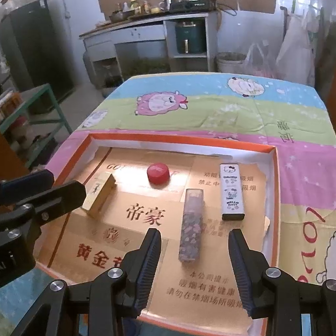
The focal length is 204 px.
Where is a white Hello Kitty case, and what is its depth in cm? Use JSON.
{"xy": [232, 191], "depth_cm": 23.5}
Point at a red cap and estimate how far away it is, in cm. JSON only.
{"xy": [158, 173], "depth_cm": 26.3}
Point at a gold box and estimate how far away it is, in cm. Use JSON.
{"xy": [99, 196], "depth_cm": 24.0}
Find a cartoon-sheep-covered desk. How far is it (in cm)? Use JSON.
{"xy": [217, 110], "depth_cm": 37.2}
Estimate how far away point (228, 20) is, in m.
1.382
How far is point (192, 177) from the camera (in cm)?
26.9
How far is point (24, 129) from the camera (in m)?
1.391
